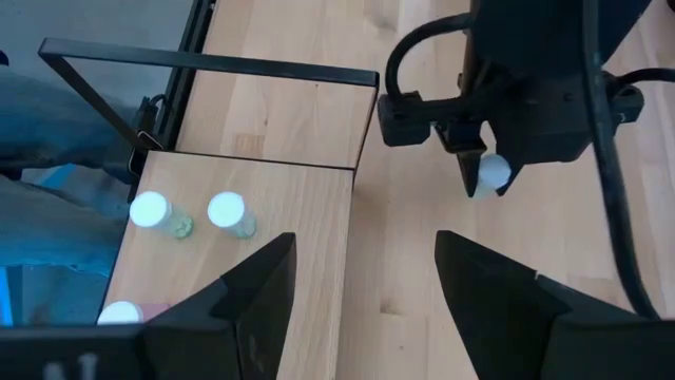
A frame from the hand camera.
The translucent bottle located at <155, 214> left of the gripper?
yes
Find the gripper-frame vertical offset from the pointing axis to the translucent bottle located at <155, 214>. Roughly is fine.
Shift 5 centimetres down.
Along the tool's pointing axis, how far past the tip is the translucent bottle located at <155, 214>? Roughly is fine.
I'd say 13 centimetres.
